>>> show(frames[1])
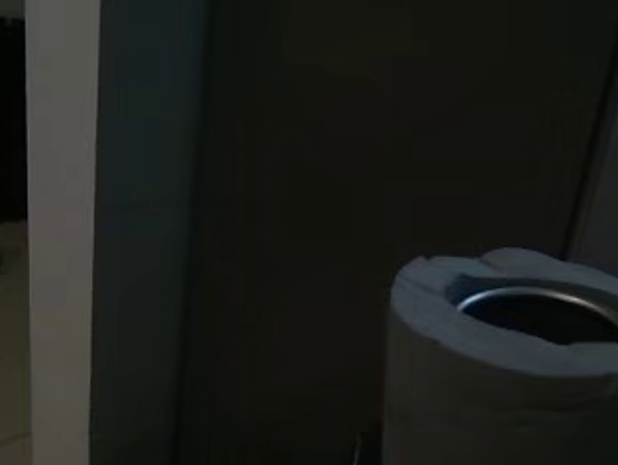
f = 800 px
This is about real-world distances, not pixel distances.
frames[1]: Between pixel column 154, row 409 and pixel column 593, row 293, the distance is forty-three inches.
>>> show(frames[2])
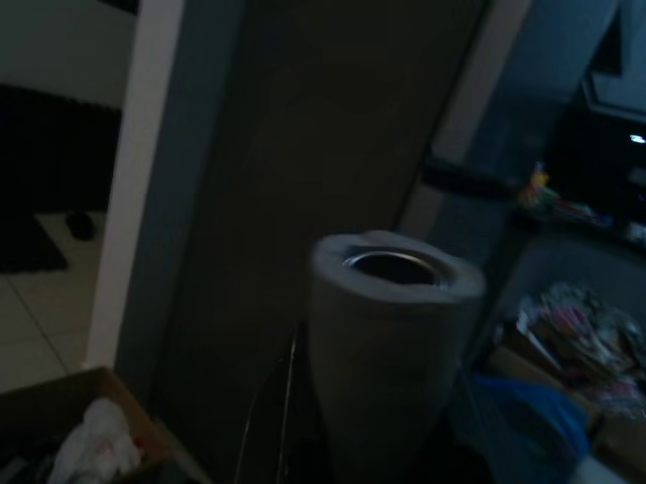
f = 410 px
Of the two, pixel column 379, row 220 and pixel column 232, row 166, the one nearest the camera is pixel column 379, row 220.
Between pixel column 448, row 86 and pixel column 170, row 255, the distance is thirty inches.
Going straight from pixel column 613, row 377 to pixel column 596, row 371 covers two inches.
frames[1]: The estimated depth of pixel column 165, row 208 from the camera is forty inches.
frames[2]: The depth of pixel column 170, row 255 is forty inches.
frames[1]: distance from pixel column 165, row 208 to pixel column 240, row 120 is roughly six inches
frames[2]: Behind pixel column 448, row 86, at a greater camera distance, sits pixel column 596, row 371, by thirty-two inches.
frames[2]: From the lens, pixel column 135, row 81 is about thirty-six inches away.
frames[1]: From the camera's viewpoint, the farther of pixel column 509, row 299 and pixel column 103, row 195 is pixel column 103, row 195.
